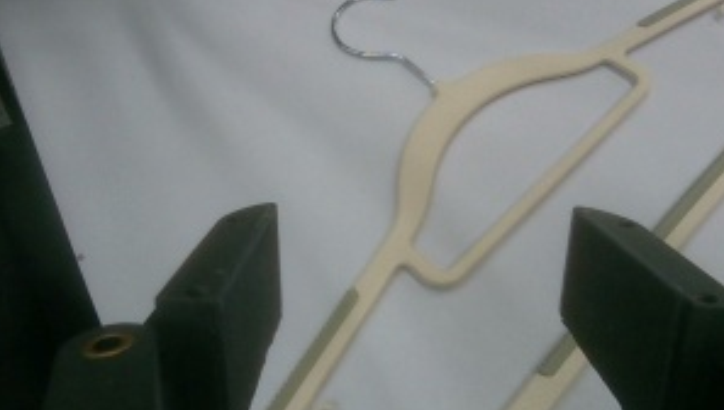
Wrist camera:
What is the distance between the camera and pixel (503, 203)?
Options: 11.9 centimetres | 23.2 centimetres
23.2 centimetres

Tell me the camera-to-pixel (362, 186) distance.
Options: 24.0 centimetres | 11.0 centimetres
24.0 centimetres

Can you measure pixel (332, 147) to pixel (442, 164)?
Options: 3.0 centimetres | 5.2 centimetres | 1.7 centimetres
5.2 centimetres

